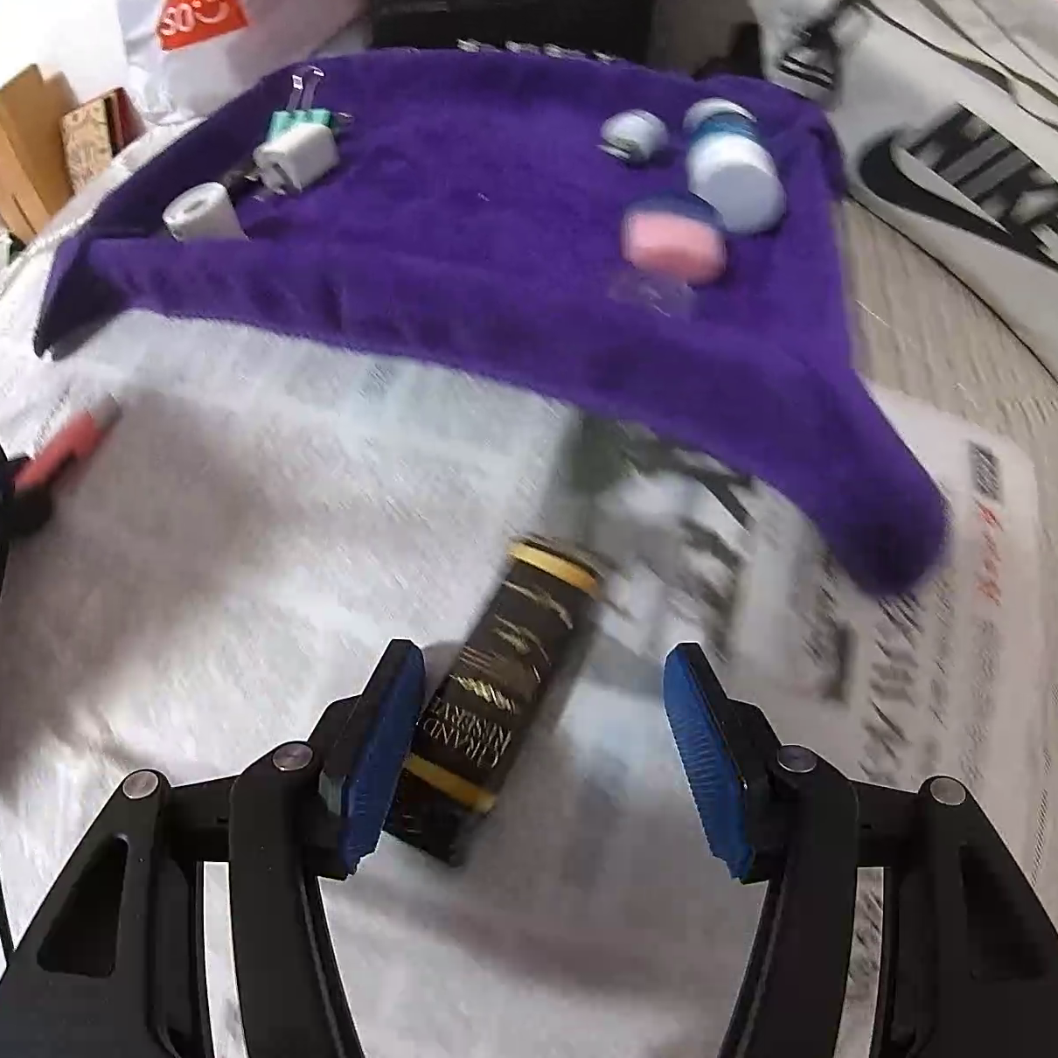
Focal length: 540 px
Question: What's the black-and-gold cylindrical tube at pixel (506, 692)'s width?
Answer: 0.9 inches

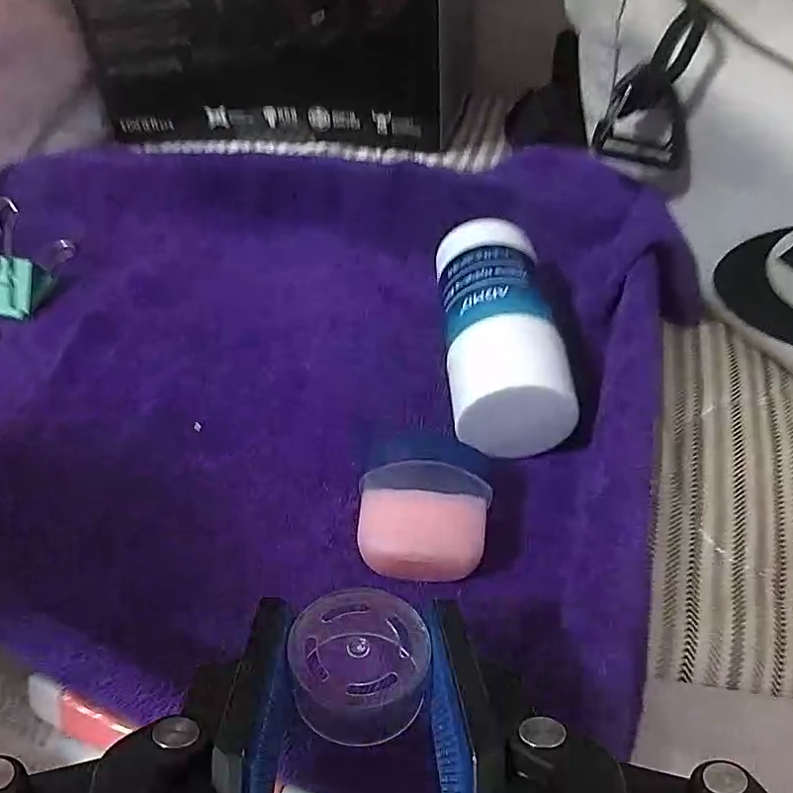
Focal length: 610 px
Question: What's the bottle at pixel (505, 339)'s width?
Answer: 1.3 inches

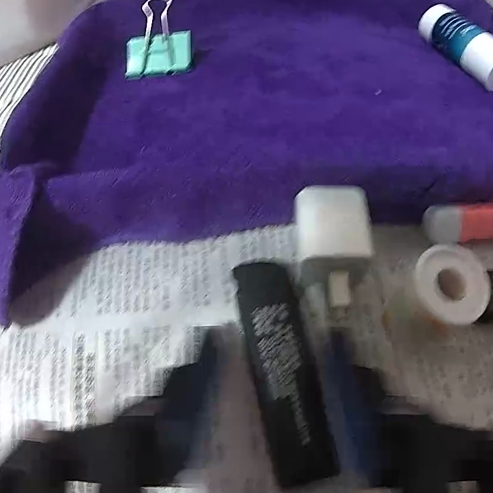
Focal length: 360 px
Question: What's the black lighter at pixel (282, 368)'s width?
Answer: 0.8 inches

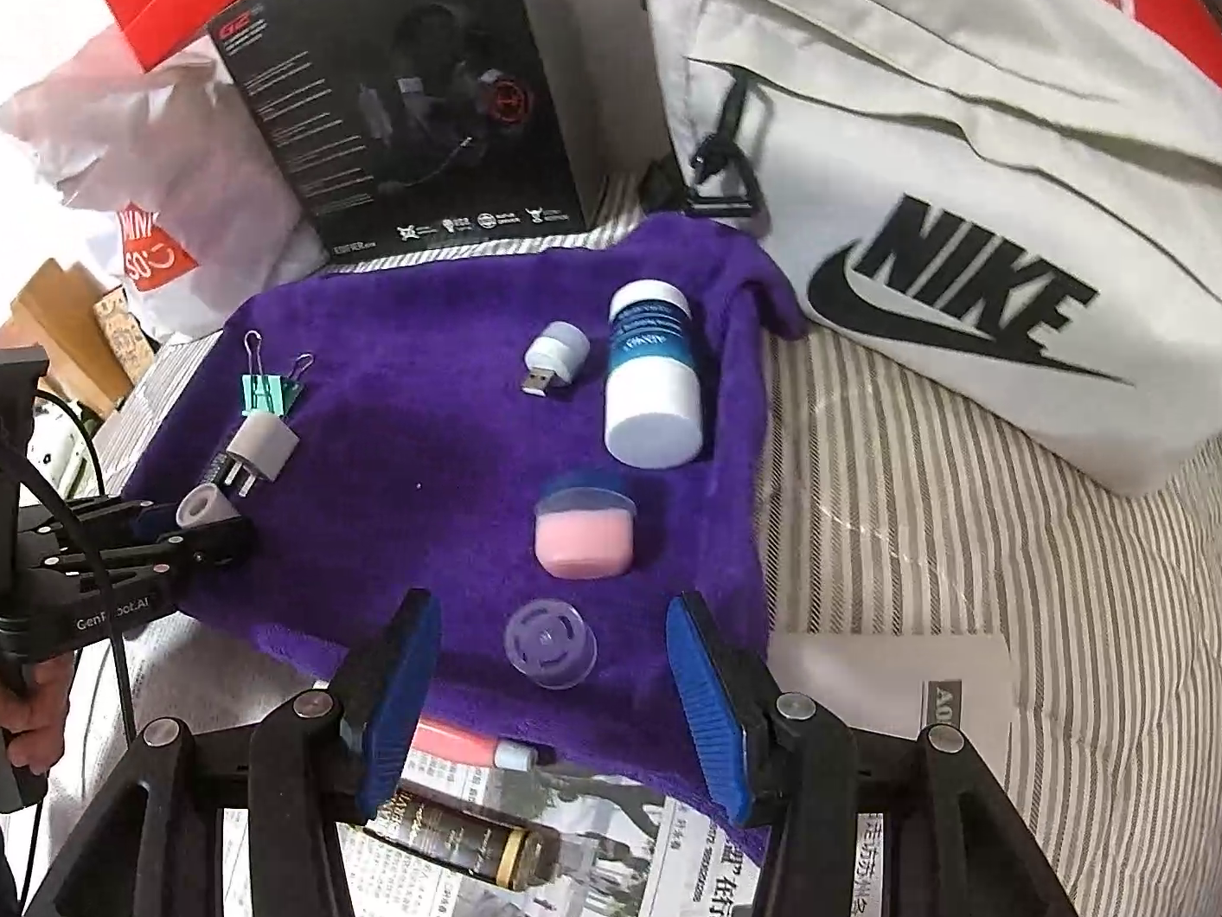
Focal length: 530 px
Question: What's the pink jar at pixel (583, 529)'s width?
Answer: 1.4 inches

